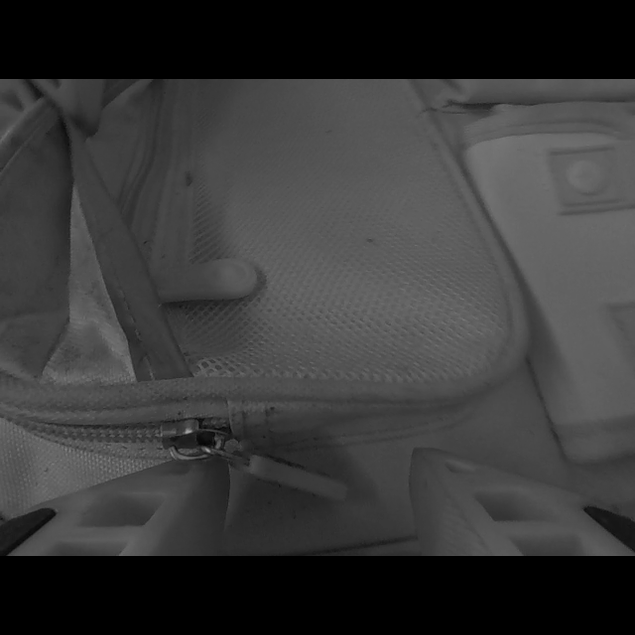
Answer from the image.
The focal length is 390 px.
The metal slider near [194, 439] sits 3.1 centimetres from the gripper's fingertips.
